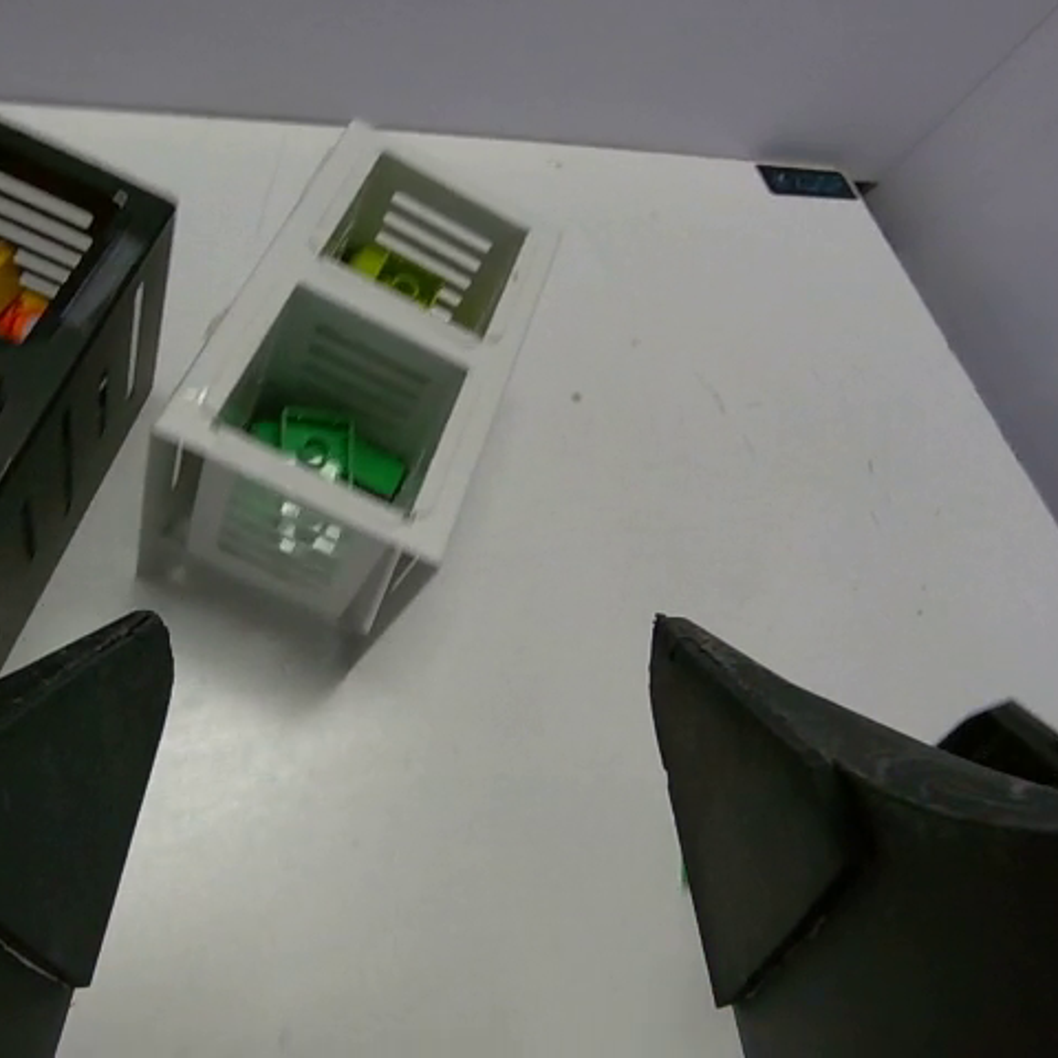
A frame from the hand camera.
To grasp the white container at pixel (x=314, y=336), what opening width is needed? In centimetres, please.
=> Just about 10.7 centimetres.
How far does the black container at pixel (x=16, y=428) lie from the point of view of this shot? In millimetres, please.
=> That's 266 millimetres.
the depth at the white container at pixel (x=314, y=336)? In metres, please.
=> Somewhere near 0.351 metres.
